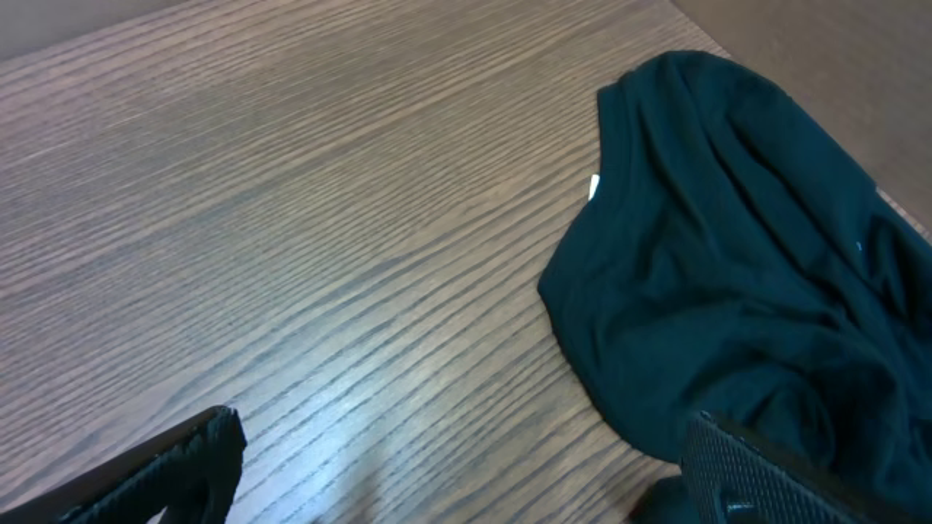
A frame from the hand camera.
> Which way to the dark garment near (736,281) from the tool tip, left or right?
right
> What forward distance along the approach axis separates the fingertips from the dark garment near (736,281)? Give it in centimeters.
17.4
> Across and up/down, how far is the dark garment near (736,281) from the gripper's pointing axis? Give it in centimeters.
right by 15.9, down by 5.5
